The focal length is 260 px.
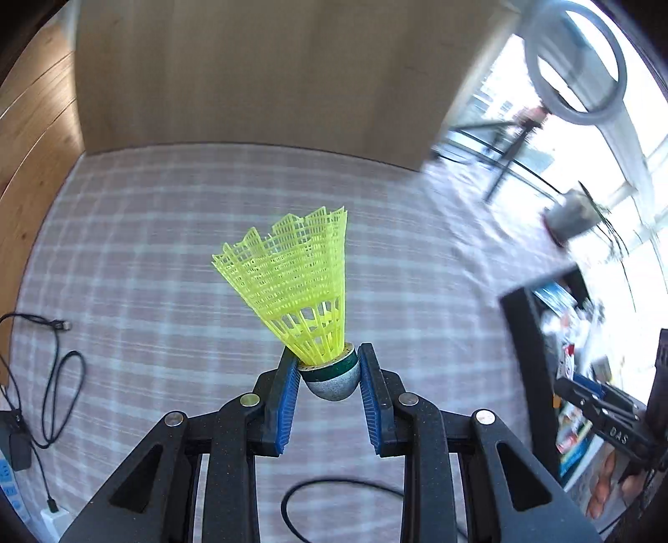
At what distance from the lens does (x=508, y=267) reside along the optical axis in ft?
0.803

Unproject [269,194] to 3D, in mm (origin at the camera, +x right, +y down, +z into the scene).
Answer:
(-50, -73, 199)

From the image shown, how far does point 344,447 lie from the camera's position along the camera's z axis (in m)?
0.138

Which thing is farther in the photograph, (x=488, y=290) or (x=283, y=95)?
(x=488, y=290)

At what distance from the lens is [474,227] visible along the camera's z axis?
0.827 ft

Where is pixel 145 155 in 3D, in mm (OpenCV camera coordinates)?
(-187, -129, 185)

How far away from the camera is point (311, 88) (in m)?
0.183

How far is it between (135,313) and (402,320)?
7.51 inches

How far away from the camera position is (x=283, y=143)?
0.763ft

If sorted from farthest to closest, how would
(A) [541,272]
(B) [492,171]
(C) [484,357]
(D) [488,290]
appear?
(B) [492,171] > (A) [541,272] > (D) [488,290] > (C) [484,357]

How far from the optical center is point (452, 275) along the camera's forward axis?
0.214m

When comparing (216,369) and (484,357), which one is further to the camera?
(484,357)

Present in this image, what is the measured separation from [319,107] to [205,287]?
188 millimetres

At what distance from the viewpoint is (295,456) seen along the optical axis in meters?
0.130

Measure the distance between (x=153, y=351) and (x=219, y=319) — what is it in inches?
2.01

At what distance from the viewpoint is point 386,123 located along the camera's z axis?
0.214 metres

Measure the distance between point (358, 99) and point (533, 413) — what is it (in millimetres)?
353
